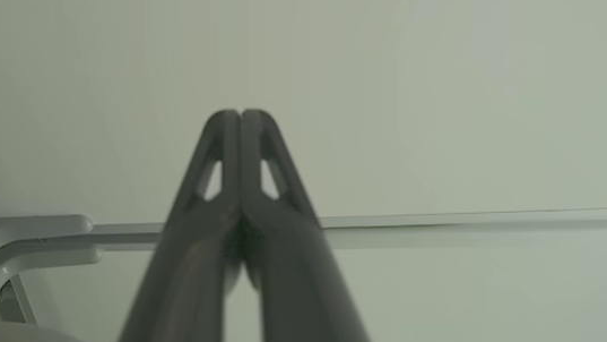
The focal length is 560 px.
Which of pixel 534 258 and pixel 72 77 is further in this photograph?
pixel 534 258

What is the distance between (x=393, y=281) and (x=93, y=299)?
21.64 inches

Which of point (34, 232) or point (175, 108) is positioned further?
point (34, 232)

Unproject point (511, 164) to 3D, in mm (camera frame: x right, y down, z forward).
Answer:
(310, -12, 860)

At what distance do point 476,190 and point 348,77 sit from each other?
0.994ft

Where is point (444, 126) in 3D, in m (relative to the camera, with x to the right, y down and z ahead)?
(0.200, -0.065, 0.802)

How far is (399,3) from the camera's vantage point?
66.3cm

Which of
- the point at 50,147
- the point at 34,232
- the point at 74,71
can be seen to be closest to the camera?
the point at 74,71

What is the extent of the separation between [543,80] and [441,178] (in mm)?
208

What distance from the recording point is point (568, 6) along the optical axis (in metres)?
0.679

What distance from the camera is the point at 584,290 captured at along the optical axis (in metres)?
1.042

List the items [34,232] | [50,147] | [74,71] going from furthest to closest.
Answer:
[34,232] > [50,147] > [74,71]

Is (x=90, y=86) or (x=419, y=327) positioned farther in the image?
(x=419, y=327)

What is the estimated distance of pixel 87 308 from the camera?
1.061m

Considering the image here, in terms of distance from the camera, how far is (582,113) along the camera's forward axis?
2.624 feet

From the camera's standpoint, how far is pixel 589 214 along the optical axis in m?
0.926

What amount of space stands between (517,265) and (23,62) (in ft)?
2.755

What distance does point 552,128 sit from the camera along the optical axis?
815mm

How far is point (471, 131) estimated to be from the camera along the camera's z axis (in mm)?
811

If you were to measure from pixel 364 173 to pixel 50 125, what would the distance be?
46.6 cm

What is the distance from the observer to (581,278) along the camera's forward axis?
101.6 cm

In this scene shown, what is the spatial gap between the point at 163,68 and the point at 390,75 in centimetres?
30.0

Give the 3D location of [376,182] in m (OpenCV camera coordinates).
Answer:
(0.112, 0.016, 0.873)
